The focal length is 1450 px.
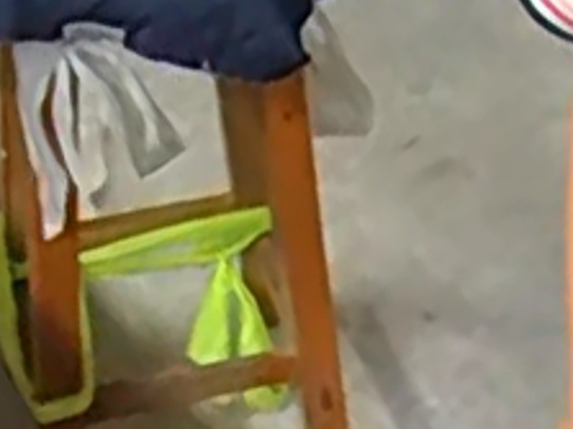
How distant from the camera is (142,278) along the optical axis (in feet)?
4.61

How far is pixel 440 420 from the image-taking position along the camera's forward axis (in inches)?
57.09

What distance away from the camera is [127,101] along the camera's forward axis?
100.7 centimetres

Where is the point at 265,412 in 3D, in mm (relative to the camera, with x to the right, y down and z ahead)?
(-20, 197, 1450)

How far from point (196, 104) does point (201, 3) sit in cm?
81.7

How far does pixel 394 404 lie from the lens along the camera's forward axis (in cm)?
144.9

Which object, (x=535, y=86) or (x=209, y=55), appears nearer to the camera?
(x=209, y=55)

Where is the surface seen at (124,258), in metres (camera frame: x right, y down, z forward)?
(-0.154, 0.041, 1.381)

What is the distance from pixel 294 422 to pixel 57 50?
61.5 centimetres

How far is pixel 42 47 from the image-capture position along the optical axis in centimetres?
95.1

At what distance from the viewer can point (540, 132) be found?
1782 mm

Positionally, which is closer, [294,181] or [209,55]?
[209,55]

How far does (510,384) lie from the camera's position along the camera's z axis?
1526mm

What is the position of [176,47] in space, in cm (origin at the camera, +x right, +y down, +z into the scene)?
(-7.2, -10.9, 94.0)

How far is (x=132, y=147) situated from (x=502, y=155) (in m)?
0.84

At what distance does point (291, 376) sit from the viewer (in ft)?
4.17

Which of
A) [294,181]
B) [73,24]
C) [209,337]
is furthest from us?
[209,337]

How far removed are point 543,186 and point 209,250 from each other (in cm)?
50.2

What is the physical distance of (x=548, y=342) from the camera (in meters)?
1.56

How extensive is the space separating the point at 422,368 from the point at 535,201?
0.31 m

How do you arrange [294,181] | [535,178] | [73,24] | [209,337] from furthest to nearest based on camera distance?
[535,178] > [209,337] > [294,181] > [73,24]

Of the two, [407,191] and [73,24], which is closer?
[73,24]

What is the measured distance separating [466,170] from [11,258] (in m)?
0.67
